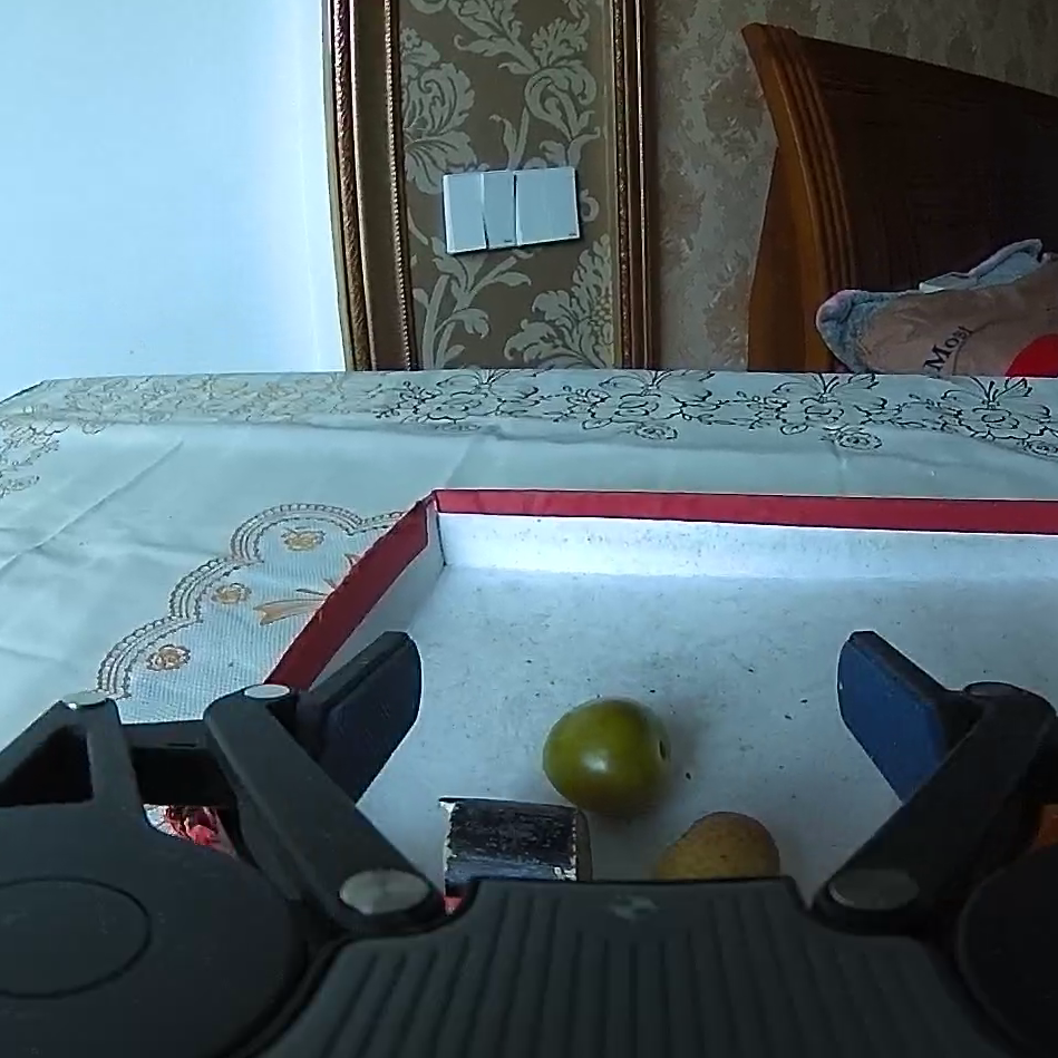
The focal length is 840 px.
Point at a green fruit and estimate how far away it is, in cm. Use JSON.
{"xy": [607, 755], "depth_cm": 20.7}
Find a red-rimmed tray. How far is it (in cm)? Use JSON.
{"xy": [796, 511], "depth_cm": 32.5}
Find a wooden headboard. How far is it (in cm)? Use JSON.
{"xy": [929, 194], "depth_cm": 132.9}
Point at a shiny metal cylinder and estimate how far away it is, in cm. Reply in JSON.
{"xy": [513, 840], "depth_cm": 16.9}
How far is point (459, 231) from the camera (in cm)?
90.5
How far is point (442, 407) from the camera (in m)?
0.546
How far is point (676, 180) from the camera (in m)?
1.137
